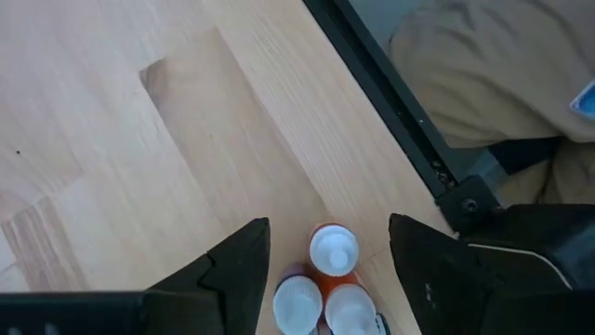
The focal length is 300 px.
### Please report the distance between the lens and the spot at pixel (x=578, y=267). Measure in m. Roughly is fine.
About 0.08 m from the camera.

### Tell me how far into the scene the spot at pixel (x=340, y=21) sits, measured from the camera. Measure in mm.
147 mm or so.

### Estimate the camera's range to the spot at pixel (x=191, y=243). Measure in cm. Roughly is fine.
Looks like 14 cm.

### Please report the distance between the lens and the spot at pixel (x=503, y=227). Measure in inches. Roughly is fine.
4 in.

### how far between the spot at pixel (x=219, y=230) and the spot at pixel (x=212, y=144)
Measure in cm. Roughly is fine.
Roughly 4 cm.

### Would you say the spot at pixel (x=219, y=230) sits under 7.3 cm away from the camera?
No

